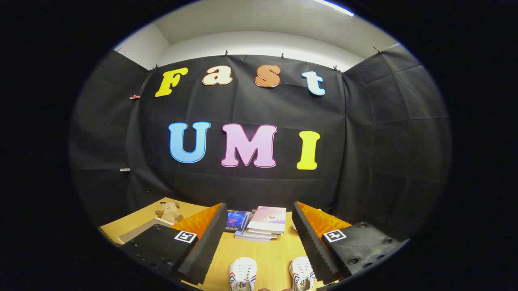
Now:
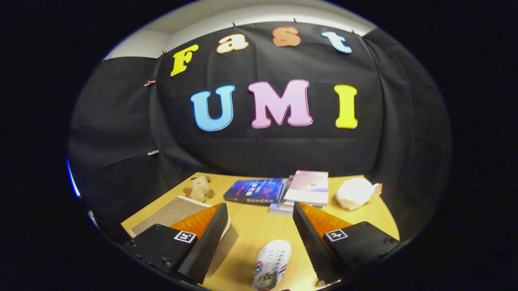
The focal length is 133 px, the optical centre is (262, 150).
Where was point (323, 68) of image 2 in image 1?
[293, 113]
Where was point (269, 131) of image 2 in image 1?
[236, 170]
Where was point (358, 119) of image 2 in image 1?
[318, 161]
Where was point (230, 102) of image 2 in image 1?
[204, 139]
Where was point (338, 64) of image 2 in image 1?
[309, 108]
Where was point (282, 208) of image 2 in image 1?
[246, 235]
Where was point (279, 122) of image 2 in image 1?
[246, 163]
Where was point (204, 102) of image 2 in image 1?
[181, 133]
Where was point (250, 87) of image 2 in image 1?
[224, 127]
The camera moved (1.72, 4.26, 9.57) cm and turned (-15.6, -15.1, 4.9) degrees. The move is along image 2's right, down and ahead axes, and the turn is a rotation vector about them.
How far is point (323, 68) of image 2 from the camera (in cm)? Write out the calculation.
In image 1: (293, 113)
Lens distortion: too large to triangulate
Estimated depth ≈ 60.9 cm
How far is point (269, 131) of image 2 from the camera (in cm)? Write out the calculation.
In image 1: (236, 170)
Lens distortion: small
With the camera's turn undone = (236, 170) rotated by (15.6, 15.1, -4.9) degrees = (272, 134)
Disparity in x = 272 - 269 = 3 px, too small to triangulate
Estimated depth ≈ 78.9 cm
